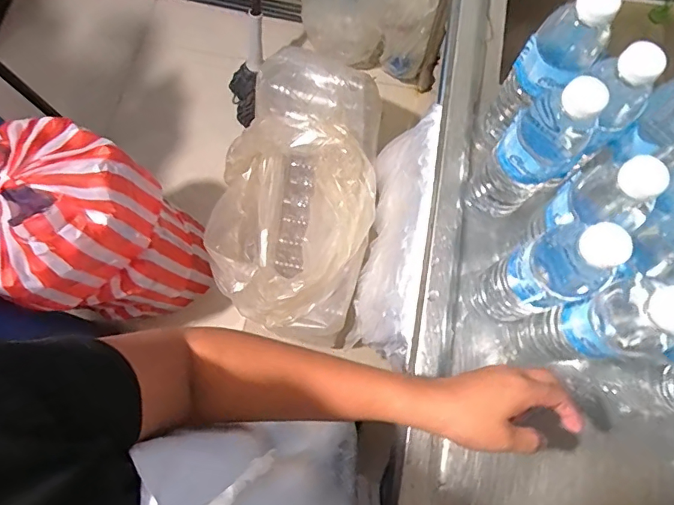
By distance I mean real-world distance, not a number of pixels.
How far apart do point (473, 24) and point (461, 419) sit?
48.5 centimetres

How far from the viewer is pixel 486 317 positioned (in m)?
0.523

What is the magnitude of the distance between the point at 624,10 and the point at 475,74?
29.70 inches

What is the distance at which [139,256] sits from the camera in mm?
993

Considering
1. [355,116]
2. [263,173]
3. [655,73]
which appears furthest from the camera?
[263,173]

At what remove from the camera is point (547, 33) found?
16.76 inches

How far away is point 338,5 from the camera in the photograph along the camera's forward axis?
139.9cm

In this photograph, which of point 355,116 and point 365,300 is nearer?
point 365,300

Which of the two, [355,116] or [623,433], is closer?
[623,433]

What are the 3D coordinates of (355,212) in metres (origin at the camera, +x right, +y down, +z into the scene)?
(0.041, -0.091, 1.096)

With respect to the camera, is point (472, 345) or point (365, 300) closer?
point (472, 345)

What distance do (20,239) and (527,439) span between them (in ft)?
2.600

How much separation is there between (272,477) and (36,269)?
2.250ft

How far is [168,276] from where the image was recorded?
3.645 feet

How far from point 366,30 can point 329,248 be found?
820mm

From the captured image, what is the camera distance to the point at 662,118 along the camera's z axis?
0.410 metres

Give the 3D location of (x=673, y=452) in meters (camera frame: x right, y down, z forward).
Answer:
(0.333, 0.198, 0.479)

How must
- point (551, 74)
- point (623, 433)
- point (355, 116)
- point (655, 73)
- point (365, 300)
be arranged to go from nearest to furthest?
point (655, 73), point (551, 74), point (623, 433), point (365, 300), point (355, 116)

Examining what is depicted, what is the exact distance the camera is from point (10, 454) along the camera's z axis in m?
0.186

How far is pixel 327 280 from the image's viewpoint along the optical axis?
3.497ft

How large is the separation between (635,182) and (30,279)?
0.883 m

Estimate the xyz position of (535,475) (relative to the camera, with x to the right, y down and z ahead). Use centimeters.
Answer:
(19.9, 22.4, 48.4)

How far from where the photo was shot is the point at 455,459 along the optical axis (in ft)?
1.562
